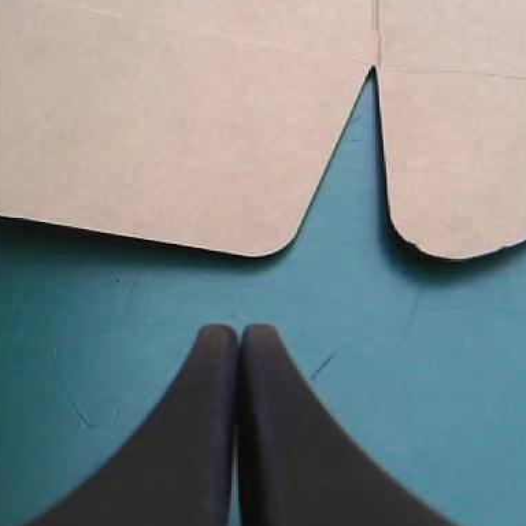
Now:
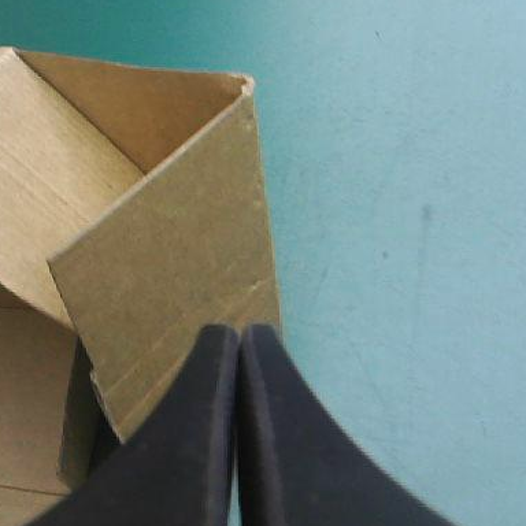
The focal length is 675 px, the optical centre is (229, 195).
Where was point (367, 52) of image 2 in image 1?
out of view
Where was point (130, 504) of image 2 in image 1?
on the gripper
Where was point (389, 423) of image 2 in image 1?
[324, 8]
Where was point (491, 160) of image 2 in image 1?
out of view
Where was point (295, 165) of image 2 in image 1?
out of view
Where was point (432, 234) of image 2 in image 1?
out of view
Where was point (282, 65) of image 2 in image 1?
out of view
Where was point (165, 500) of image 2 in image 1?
on the gripper
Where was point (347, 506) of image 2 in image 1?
on the gripper
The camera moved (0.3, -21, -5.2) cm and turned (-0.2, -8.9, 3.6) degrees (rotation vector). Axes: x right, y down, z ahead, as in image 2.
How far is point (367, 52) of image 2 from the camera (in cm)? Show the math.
Same point in image 1: out of view, so can't triangulate
Depth by eye: about 47.2 cm
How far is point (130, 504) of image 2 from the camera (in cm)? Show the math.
Same point in image 1: it moves with the camera, so can't triangulate
Depth by eye: about 6.7 cm
